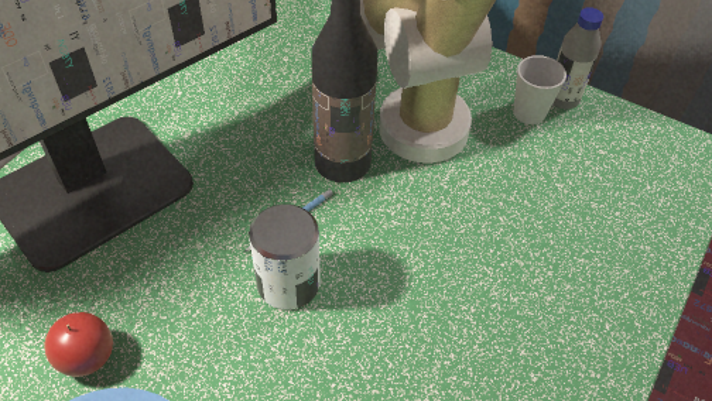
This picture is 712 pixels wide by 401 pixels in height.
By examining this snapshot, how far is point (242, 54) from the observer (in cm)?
110.5

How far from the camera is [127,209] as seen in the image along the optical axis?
0.906 meters

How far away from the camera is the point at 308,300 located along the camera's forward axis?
83.2cm

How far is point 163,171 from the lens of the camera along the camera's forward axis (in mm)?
946

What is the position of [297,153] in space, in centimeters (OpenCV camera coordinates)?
(-7.9, -6.4, 98.5)

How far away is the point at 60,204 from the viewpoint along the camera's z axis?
0.909 metres

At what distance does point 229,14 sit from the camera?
35.53 inches

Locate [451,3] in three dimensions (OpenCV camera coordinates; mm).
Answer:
(98, -202, 756)

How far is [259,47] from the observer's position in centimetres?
111.6

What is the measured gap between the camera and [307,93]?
1.056m
